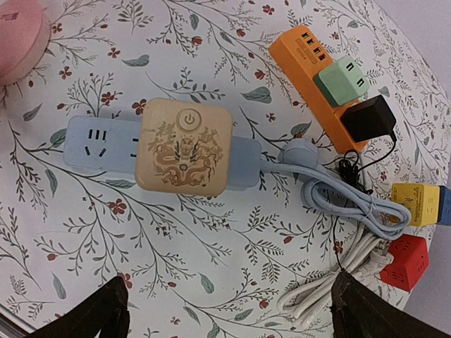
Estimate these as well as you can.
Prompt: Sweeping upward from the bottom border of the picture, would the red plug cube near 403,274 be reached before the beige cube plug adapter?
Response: yes

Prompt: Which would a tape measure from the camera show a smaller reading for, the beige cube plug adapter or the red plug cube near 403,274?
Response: the beige cube plug adapter

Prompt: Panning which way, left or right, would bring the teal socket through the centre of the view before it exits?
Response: right

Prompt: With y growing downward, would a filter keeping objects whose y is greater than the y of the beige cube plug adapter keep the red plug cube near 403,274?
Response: yes

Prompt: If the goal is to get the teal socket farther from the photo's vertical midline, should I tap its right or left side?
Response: left

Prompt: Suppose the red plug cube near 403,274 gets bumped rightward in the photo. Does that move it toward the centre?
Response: no

